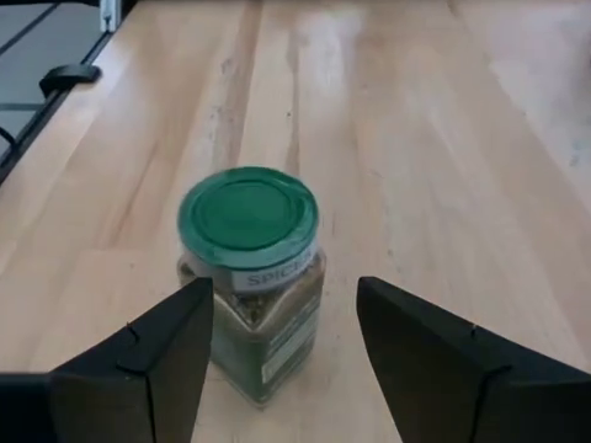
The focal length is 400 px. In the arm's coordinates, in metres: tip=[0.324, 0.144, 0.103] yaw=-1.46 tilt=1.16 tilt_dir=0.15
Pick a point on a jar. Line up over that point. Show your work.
Jar: pixel (251, 281)
Where the gripper would land: (292, 425)
Gap right in the image ≈ -0.009 m
Gap up in the image ≈ 0.006 m
Image right, in the arm's axes = (cos(yaw), sin(yaw)) = (cos(-1.46), sin(-1.46)) = (0.111, -0.994)
Image up, in the arm's axes = (-sin(yaw), cos(yaw)) = (0.994, 0.111)
Move = gap right * image right + gap up * image up = -0.009 * (0.111, -0.994) + 0.006 * (0.994, 0.111) = (0.005, 0.010) m
Goal = tip + move = (0.324, 0.144) + (0.005, 0.010) = (0.329, 0.154) m
Distance to move = sqrt(0.005^2 + 0.010^2) = 0.011 m
Lined up already (within 0.02 m)? 0.011 < 0.02, so yes
